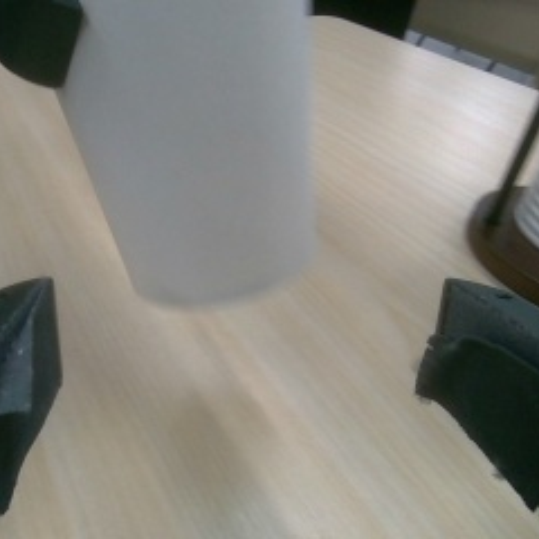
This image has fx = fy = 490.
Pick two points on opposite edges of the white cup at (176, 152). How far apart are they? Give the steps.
Actual size ≈ 5.3 cm
Opposite edges: (81, 152), (308, 152)
Size in pixels = 308 - 81 = 227 px
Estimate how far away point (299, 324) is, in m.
0.201
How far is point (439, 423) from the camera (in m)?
0.169
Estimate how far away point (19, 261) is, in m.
0.222
